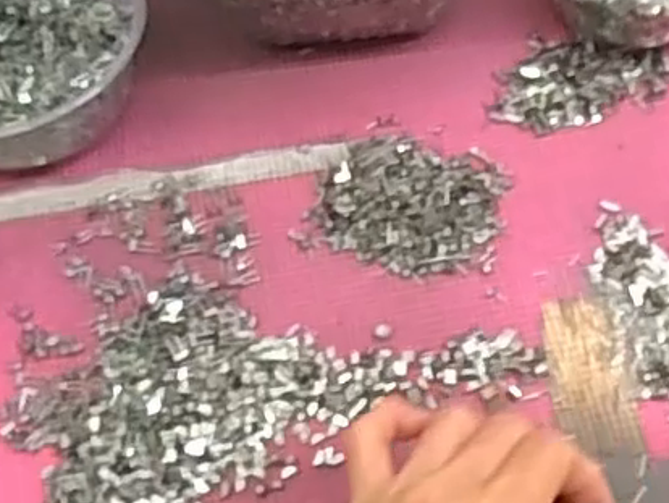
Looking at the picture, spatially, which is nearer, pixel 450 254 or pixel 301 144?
pixel 450 254

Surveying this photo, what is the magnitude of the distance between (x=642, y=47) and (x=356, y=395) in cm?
24.0

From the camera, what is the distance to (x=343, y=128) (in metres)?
0.49

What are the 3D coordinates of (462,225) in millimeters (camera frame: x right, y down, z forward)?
(60, -12, 446)

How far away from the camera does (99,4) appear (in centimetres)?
48.2

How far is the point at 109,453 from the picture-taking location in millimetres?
403

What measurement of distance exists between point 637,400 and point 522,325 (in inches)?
2.33

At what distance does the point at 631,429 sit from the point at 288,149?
21.4 cm

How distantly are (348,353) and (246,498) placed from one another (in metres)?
0.07

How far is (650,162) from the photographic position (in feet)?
1.52

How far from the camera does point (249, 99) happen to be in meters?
0.50

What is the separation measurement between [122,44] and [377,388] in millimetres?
200

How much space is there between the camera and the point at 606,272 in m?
0.43

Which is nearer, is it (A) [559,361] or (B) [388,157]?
(A) [559,361]

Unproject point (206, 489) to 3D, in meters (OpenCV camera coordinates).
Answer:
(-0.051, 0.095, 0.398)

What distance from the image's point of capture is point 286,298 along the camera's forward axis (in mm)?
440

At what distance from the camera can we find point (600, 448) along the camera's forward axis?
0.39 meters

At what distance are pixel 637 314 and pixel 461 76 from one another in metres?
0.16

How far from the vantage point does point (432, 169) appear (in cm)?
46.2

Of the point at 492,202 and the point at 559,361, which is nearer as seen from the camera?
the point at 559,361

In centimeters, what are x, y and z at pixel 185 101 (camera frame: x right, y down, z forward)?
(-7.6, -7.7, 50.3)
